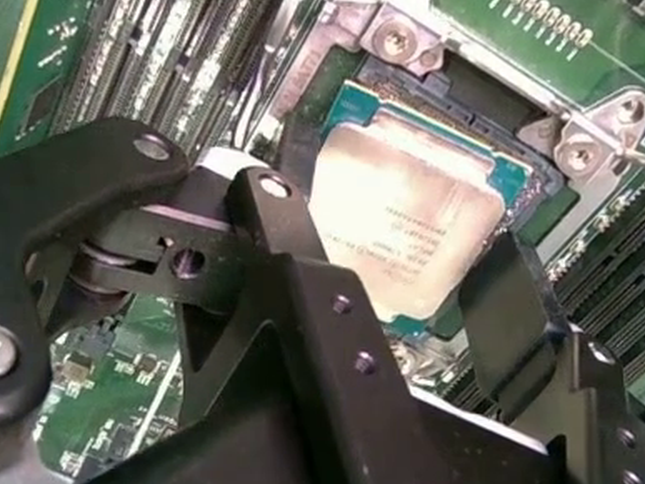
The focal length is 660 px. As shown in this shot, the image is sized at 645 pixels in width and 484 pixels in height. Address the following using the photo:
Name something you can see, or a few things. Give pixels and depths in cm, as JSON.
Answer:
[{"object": "socket", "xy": [390, 29], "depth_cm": 12.4}, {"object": "cpu", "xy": [399, 187], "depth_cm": 14.1}]

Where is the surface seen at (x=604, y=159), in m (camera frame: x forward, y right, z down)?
(0.137, 0.059, -0.017)

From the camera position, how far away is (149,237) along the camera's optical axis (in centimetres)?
10.2

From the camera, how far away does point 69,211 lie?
85 millimetres

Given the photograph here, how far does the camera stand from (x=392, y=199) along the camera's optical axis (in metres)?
0.142

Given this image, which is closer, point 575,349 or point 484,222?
point 575,349

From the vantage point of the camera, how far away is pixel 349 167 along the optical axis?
0.458ft

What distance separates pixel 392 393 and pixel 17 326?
40 mm

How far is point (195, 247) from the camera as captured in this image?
0.105 metres

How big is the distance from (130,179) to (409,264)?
72 millimetres

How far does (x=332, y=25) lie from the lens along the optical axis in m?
0.132

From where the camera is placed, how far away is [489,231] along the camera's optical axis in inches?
5.75

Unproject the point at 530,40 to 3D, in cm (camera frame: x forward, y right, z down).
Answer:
(13.1, 4.2, -4.0)

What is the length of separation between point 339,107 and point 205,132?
30mm

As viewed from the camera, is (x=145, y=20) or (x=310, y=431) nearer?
(x=310, y=431)

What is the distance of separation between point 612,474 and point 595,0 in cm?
8.9

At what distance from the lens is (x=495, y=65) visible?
5.05 inches

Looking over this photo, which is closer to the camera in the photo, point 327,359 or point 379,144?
point 327,359
